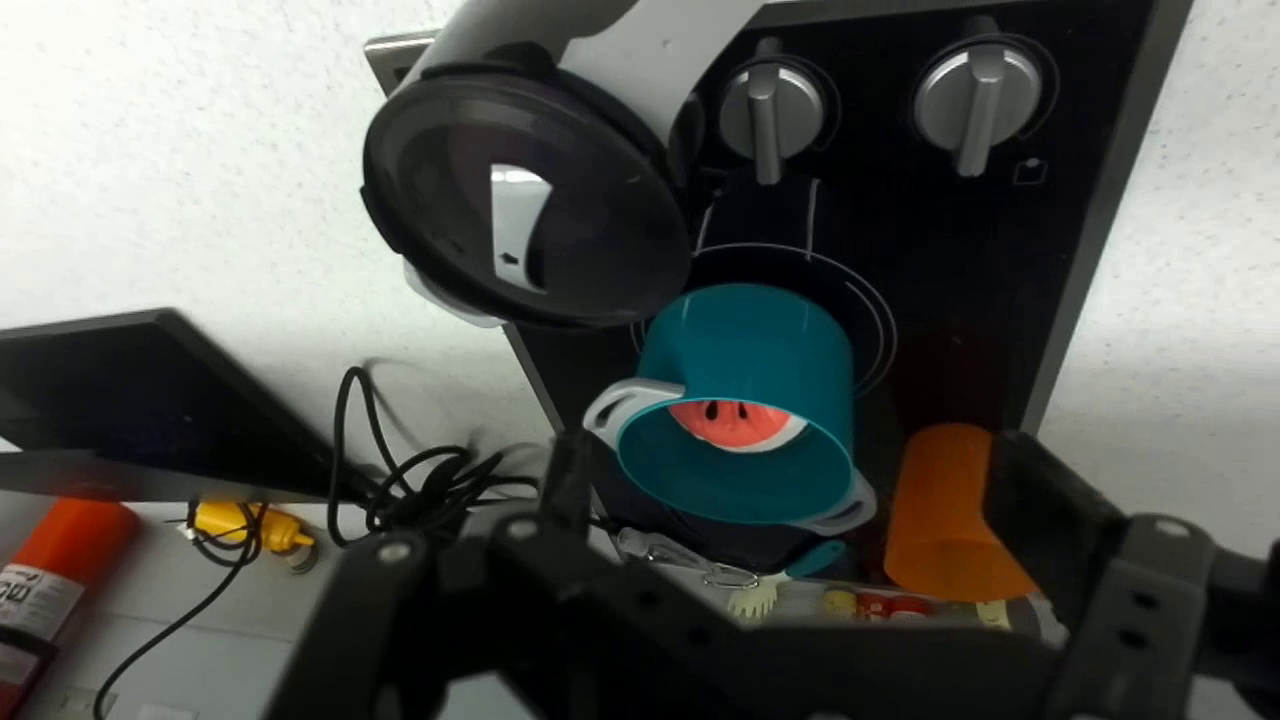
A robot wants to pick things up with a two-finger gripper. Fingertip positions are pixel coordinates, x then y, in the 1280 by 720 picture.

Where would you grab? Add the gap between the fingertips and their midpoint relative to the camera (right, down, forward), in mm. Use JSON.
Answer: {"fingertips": [[692, 104], [849, 125]], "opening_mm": 62, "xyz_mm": [50, -97, 288]}

